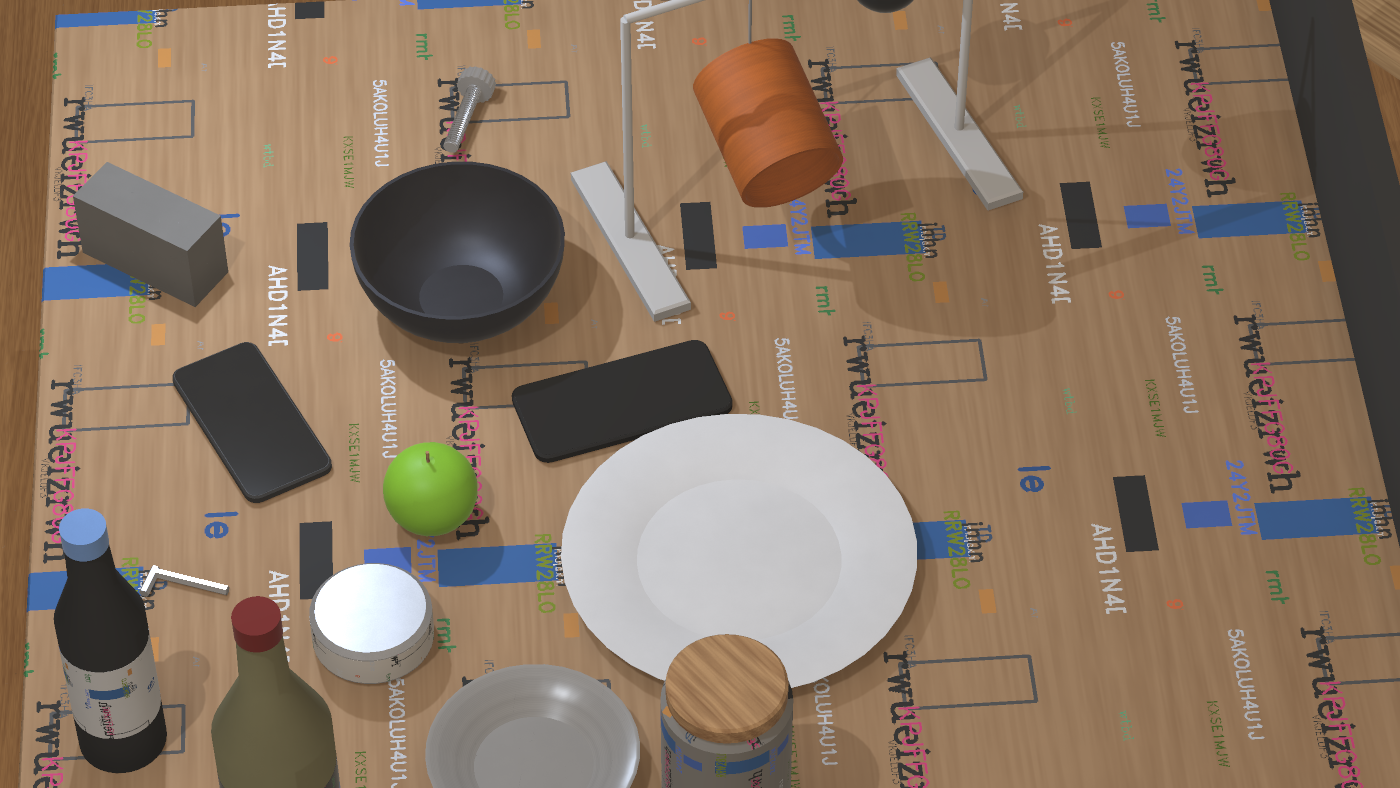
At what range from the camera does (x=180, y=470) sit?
285.3 cm

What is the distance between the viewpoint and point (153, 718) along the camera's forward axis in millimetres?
2659

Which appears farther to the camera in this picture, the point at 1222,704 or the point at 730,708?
the point at 1222,704

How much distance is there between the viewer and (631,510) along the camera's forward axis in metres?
2.817

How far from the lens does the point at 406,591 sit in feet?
8.978

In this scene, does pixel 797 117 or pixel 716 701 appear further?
pixel 797 117

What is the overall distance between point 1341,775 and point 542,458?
0.614 m

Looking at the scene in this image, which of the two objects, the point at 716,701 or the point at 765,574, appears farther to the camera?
the point at 765,574

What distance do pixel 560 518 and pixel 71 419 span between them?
0.371m

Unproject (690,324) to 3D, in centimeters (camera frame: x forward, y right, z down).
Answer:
(294.4, -0.7, -5.2)

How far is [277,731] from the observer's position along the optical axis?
2439 millimetres

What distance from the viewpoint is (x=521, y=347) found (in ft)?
9.610

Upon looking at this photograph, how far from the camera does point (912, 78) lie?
10.153 feet

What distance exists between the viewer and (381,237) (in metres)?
2.955

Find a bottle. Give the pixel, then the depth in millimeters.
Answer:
(271,713), 2433 millimeters

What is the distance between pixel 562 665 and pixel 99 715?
1.065ft

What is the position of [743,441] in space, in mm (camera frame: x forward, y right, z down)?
(2855, 31, 34)

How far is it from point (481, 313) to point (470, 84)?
22.7 centimetres

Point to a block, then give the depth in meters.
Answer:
(151,234), 2.919 meters
